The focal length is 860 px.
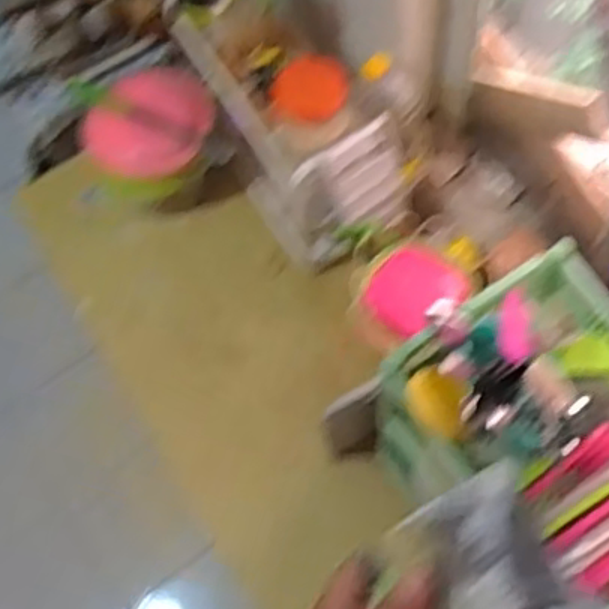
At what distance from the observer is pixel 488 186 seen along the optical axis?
4.757 feet

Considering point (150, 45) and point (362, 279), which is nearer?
point (362, 279)

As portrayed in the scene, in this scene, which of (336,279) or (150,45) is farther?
(150,45)

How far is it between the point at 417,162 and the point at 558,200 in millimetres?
242

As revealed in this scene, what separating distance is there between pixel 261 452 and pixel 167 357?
0.904ft

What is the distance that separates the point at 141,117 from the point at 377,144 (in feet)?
1.513

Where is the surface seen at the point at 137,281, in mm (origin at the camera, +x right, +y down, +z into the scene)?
(-328, -53, 1747)

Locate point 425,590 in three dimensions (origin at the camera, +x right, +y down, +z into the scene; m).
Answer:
(0.062, 0.142, 0.445)

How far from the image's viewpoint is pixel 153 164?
1.519 meters

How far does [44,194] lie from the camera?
1733 millimetres

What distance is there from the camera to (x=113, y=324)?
182.8 cm

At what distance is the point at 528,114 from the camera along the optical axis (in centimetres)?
127.7

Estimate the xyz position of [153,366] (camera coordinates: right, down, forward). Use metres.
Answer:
(-0.307, 0.121, 1.842)

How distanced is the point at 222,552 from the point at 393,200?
0.947m

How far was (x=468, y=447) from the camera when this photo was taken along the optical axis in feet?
2.976

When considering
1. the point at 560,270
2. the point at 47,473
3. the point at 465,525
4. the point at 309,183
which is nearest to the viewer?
the point at 465,525

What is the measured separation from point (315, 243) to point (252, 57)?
337 mm

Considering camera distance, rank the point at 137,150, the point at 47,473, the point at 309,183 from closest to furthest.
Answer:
the point at 309,183 < the point at 137,150 < the point at 47,473

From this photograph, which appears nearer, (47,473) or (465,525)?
(465,525)

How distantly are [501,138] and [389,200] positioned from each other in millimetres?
230

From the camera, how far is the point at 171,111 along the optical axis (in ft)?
4.871

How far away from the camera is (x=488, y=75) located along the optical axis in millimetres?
1311

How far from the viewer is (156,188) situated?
1.572 meters
